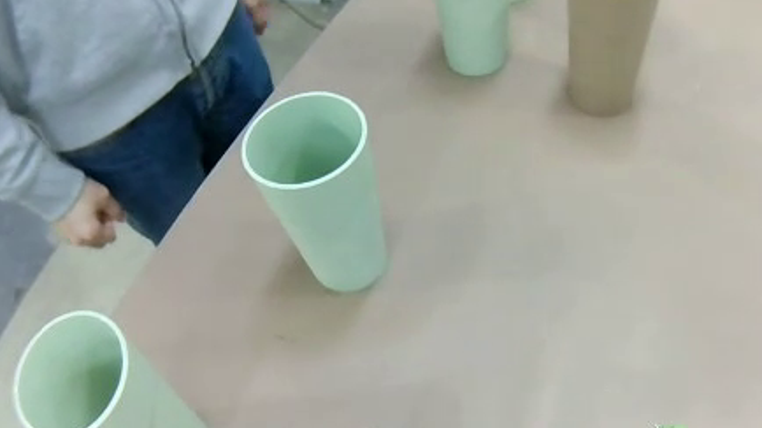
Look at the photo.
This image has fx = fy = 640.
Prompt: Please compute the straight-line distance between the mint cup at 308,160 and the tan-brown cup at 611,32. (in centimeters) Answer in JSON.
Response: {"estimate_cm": 28.2}

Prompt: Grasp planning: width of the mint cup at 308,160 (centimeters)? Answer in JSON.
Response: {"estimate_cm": 7.9}

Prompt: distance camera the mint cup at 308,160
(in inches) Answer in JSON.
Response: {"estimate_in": 18.9}

